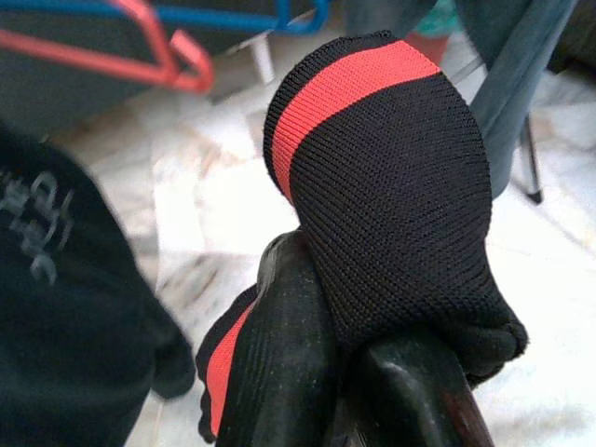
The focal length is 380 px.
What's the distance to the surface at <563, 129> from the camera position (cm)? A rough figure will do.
103 cm.

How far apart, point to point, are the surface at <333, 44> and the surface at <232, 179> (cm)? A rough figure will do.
102 cm.

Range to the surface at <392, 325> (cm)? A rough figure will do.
5 cm.

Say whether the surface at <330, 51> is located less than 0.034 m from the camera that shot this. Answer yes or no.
No.

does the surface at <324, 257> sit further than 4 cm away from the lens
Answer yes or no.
Yes.

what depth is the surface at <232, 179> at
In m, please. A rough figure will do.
1.07 m.

